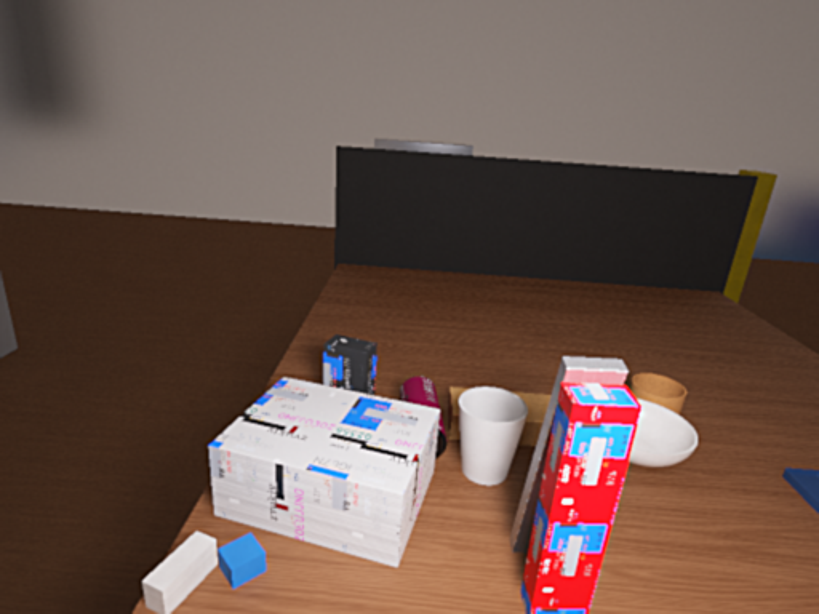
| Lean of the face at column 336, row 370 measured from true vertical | 0° |
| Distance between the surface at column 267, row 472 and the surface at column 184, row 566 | 10 centimetres |
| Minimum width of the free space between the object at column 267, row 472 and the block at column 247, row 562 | 3 centimetres |
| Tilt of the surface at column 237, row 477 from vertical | 0° |
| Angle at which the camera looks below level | 21° |
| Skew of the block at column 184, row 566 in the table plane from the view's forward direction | 21° |
